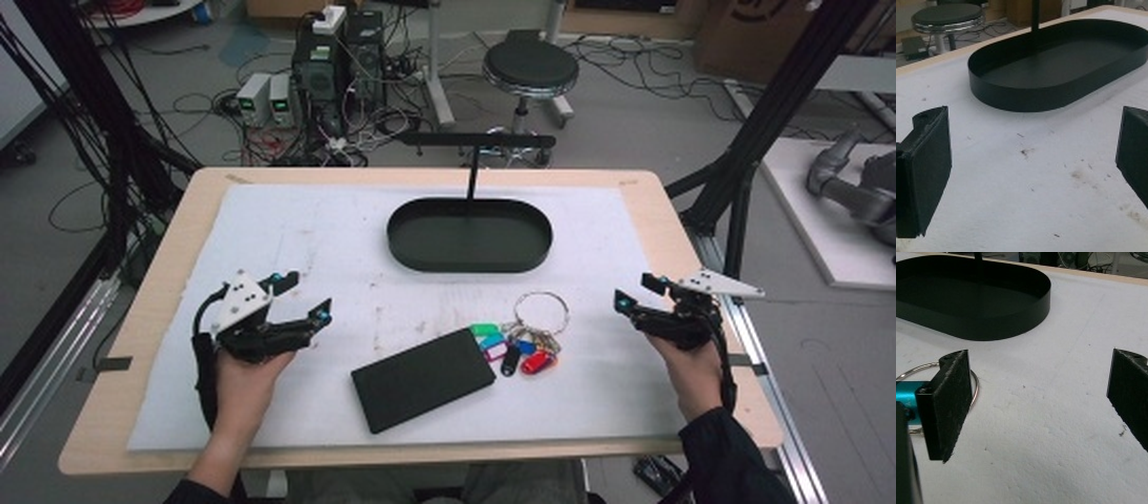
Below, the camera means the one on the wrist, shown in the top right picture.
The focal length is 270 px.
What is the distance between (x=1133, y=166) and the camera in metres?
0.105

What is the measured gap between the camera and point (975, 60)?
365 millimetres

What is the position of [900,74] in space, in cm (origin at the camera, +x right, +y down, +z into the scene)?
(-17.8, -7.6, 38.8)

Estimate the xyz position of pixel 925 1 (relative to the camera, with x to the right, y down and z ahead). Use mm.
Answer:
(-649, -833, 1771)

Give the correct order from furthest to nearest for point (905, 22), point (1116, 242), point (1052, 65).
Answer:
point (905, 22), point (1052, 65), point (1116, 242)

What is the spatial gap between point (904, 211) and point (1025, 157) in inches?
6.73

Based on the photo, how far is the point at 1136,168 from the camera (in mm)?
101

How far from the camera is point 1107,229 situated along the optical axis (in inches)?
7.25

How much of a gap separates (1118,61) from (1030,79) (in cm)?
11.3

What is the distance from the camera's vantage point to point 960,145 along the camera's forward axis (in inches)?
10.11

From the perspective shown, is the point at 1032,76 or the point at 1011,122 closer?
the point at 1011,122

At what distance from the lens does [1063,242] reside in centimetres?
17.7

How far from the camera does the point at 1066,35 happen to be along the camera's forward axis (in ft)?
1.561

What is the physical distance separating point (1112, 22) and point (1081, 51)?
0.086 meters

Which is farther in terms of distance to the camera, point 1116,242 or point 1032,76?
point 1032,76

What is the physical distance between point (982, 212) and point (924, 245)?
4.4cm

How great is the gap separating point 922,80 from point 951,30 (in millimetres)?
780

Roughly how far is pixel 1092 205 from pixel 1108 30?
36.3cm

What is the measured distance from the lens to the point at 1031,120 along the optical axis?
0.946 feet

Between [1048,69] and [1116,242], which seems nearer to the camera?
[1116,242]

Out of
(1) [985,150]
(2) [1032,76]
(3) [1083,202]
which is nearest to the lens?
(3) [1083,202]

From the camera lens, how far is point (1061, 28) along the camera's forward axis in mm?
467

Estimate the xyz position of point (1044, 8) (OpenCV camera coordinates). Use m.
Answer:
(0.204, -1.114, 2.546)
